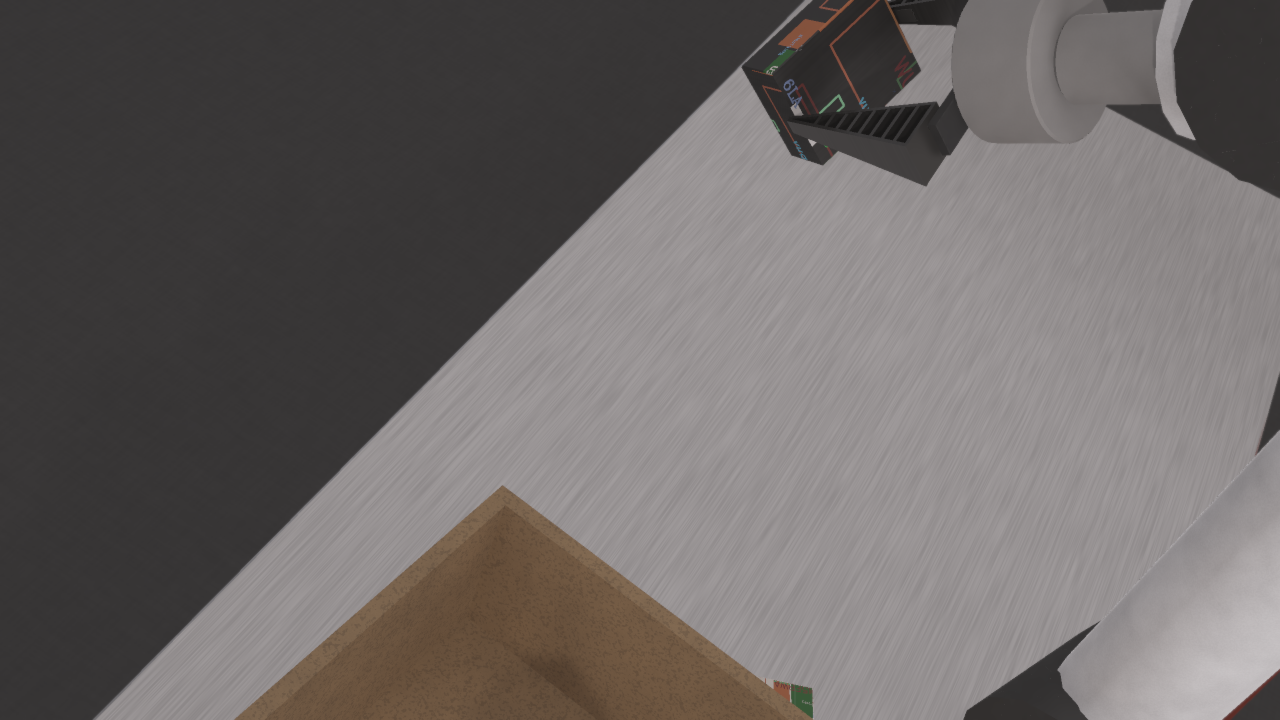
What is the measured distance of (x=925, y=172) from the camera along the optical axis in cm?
79.4

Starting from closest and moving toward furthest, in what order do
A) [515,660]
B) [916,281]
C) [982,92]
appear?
[982,92], [515,660], [916,281]

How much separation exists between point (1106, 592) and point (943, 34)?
74.7 centimetres

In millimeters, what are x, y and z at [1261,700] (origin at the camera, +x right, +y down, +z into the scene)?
(910, 499, 2276)

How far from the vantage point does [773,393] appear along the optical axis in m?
1.233

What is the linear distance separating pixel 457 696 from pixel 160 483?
3.799 feet

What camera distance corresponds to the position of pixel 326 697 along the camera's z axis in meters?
0.848

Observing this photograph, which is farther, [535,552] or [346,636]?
[535,552]

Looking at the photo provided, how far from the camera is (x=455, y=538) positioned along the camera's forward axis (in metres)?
0.893

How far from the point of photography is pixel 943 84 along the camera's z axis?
1632mm

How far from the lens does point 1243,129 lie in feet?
2.219

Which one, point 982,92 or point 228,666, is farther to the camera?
point 228,666

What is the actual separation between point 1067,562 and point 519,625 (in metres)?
0.461

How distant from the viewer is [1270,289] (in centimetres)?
153.7

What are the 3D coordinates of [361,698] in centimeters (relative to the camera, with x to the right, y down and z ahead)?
(-16.3, 19.8, 90.8)

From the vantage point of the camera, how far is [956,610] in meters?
1.128

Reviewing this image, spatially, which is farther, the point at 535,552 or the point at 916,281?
the point at 916,281

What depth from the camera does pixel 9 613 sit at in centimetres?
181.5

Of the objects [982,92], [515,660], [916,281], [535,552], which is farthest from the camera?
[916,281]

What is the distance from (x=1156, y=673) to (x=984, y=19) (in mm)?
344

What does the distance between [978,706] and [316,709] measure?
1.211ft

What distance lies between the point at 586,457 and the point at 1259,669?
505mm

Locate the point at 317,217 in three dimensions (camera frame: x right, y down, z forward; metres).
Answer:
(-0.503, -0.222, 2.424)
